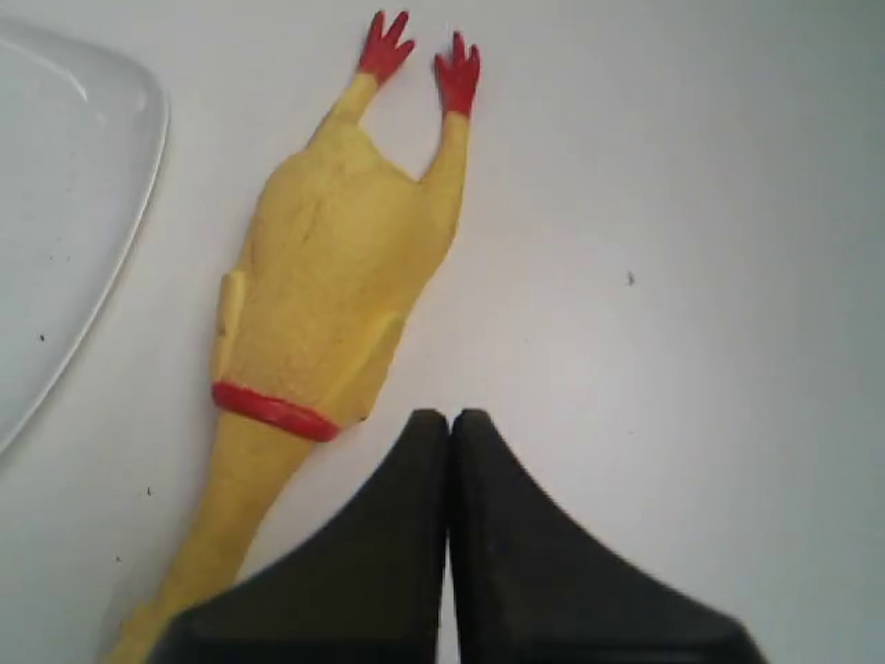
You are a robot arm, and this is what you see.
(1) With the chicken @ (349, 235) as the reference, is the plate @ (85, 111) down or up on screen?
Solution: up
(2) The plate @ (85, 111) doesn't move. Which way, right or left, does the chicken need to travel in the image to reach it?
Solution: left
